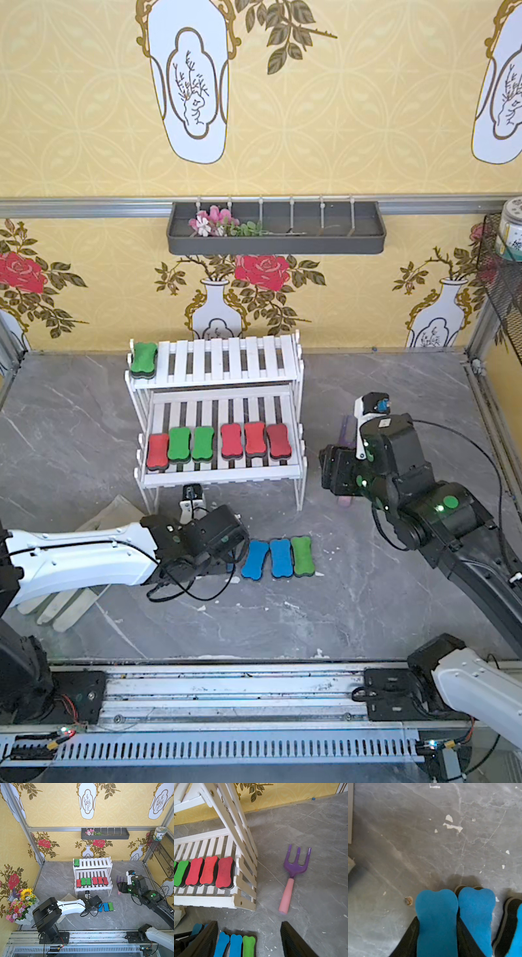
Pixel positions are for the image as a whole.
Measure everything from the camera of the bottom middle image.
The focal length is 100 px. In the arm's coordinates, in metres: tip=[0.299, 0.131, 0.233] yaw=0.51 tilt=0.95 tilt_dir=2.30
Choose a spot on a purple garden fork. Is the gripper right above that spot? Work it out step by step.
Purple garden fork: pixel (295, 867)
Spot straight below the gripper: (269, 924)
Error right in the image: about 0.099 m
Error up in the image: about 0.158 m
Image right, in the arm's axes = (cos(yaw), sin(yaw)) = (cos(0.51), sin(0.51)) = (0.873, 0.488)
Image up, in the arm's axes = (-sin(yaw), cos(yaw)) = (-0.488, 0.873)
Move = error right * image right + error up * image up = 0.099 * (0.873, 0.488) + 0.158 * (-0.488, 0.873) = (0.009, 0.186) m
New position = tip + move = (0.299, 0.131) + (0.009, 0.186) = (0.308, 0.317) m
Distance to move = sqrt(0.009^2 + 0.186^2) = 0.186 m
Lined up (within 0.02 m)? 0.186 >= 0.02, so no
